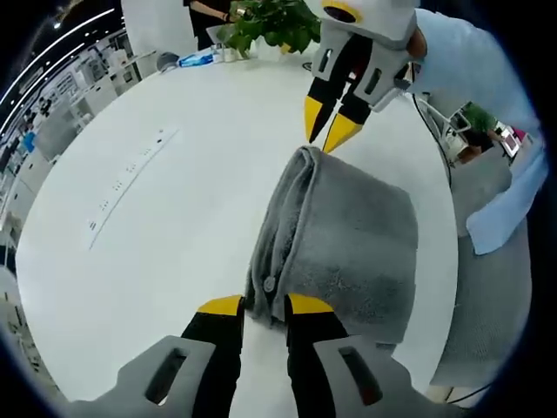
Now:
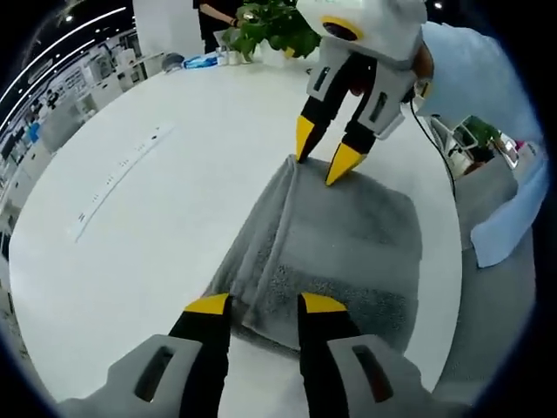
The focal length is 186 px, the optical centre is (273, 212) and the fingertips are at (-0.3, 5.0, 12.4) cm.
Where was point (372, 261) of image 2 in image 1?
[374, 251]
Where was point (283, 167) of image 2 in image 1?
[295, 159]
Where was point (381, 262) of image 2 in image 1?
[381, 251]
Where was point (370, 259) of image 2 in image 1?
[371, 249]
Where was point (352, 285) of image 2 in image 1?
[359, 273]
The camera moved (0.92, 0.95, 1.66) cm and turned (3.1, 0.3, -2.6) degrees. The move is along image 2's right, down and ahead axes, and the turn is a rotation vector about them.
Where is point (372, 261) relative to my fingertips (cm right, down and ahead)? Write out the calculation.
Match in image 1: (374, 251)
Lens distortion: too large to triangulate
Estimated depth ≈ 14.0 cm
Right of the camera ≈ 8.6 cm
Down from the camera ≈ 4.2 cm
From the fingertips = (right, down, depth) - fingertips = (8.6, 4.2, 14.0) - (-0.3, 5.0, 12.4) = (8.9, -0.8, 1.6) cm
If I closed now, would that point be between the fingertips? no
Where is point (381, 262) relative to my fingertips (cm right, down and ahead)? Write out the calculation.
Match in image 1: (381, 251)
Lens distortion: too large to triangulate
Estimated depth ≈ 14.0 cm
Right of the camera ≈ 9.6 cm
Down from the camera ≈ 4.4 cm
From the fingertips = (right, down, depth) - fingertips = (9.6, 4.4, 14.0) - (-0.3, 5.0, 12.4) = (9.9, -0.6, 1.6) cm
If I closed now, would that point be between the fingertips? no
